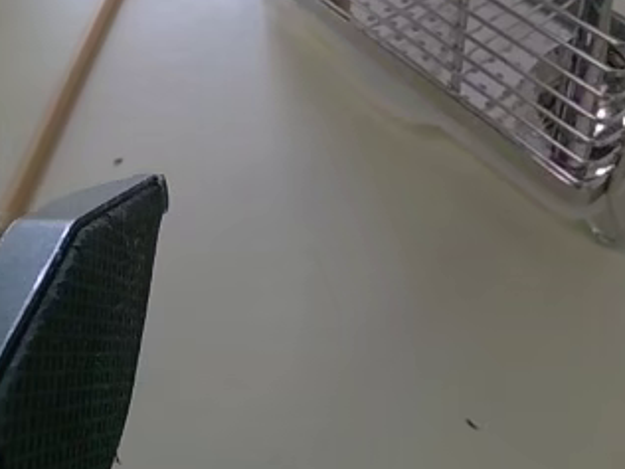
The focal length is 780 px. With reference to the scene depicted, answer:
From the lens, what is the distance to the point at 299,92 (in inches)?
12.77

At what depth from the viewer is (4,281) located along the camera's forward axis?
2.75 inches

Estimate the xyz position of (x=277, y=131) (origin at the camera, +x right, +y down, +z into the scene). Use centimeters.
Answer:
(-1.4, -4.2, 31.2)

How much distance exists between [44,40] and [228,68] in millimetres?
94

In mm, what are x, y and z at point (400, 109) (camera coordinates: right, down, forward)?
(36, -51, 312)

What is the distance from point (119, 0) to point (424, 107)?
16.6 cm

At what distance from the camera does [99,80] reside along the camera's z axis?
340 mm

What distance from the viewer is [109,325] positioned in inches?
3.19

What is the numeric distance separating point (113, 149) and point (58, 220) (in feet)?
0.802

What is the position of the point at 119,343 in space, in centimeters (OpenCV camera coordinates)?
(-2.0, 1.1, 8.4)

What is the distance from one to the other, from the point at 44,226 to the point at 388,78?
0.261 meters

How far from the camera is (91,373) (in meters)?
0.076

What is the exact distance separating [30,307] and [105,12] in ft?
1.086

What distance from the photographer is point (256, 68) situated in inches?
13.25

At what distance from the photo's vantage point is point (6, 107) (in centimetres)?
33.4

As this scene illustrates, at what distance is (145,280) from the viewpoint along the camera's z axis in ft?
0.312

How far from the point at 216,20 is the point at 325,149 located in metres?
0.099

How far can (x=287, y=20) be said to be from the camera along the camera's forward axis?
354 mm
